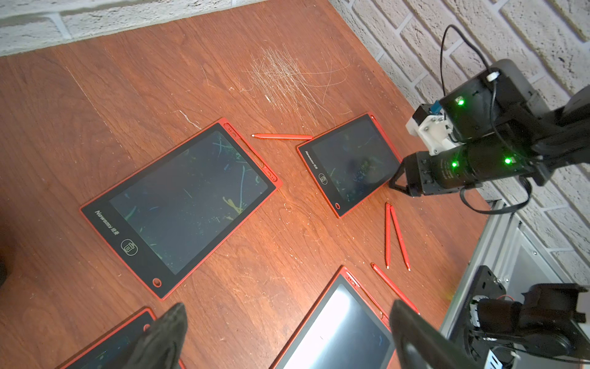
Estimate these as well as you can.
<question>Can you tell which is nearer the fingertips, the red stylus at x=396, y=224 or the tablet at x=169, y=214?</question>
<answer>the tablet</answer>
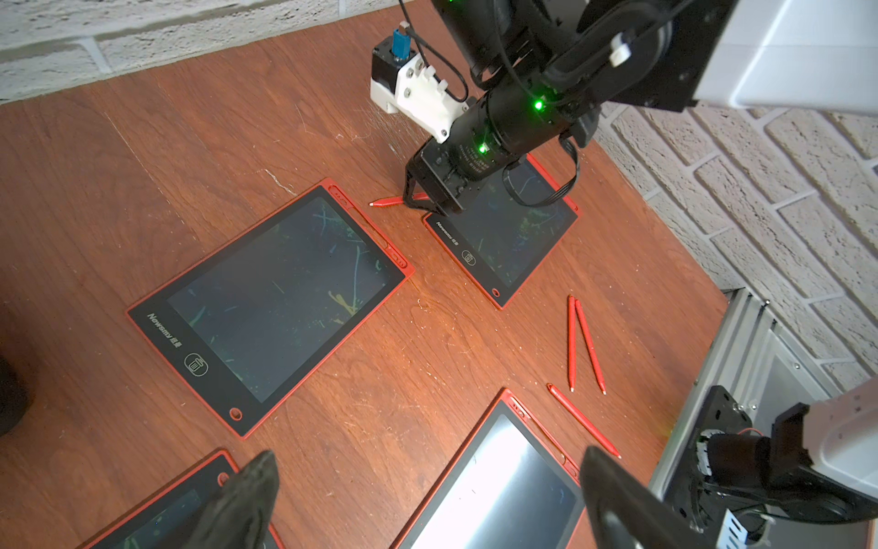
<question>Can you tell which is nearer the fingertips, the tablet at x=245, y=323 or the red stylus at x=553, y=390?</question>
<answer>the tablet</answer>
